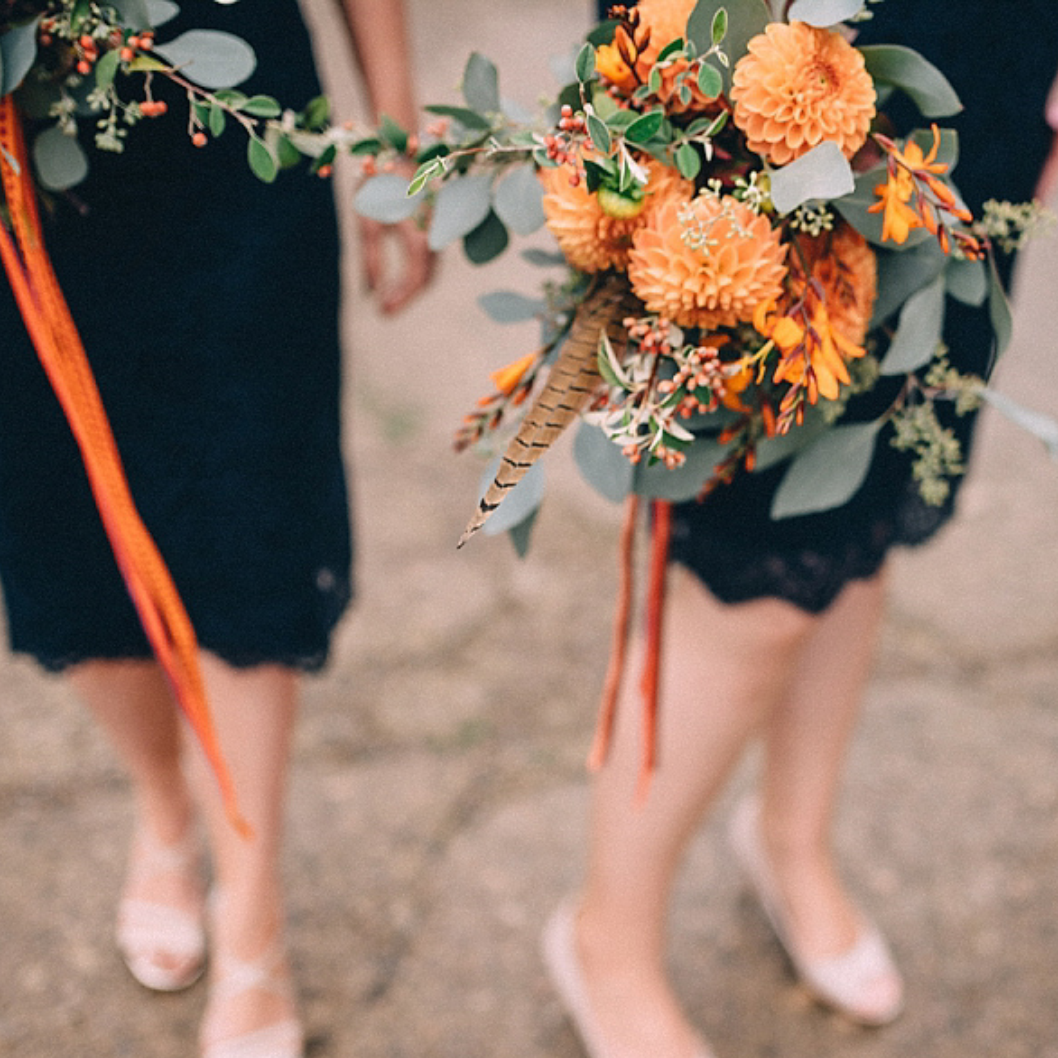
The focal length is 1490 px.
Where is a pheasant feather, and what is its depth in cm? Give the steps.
Location: (558, 390)
Opposite edges: (461, 546), (623, 278)
Size in pixels = √((623 − 461)² + (546 − 278)²) = 313 px
Real size ≈ 19.4 cm
Depth = focal length × real size / size in pixels = 1490 × 19.4 / 313 = 92.4 cm
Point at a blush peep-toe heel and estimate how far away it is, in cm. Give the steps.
Location: (835, 974)
Opposite edges: (728, 824), (889, 1022)
Size in pixels = √((889 − 728)² + (1022 − 824)²) = 255 px
Real size ≈ 25.6 cm
Depth = focal length × real size / size in pixels = 1490 × 25.6 / 255 = 149.6 cm
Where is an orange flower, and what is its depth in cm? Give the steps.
Location: (706, 260)
Opposite edges: (631, 264), (786, 259)
Size in pixels = √((786 − 631)² + (264 − 259)²) = 155 px
Real size ≈ 9.1 cm
Depth = focal length × real size / size in pixels = 1490 × 9.1 / 155 = 87.5 cm
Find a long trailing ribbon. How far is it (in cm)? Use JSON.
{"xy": [91, 423], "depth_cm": 109.9}
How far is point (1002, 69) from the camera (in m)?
1.054
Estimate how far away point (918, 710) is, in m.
1.818
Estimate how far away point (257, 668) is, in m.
1.300
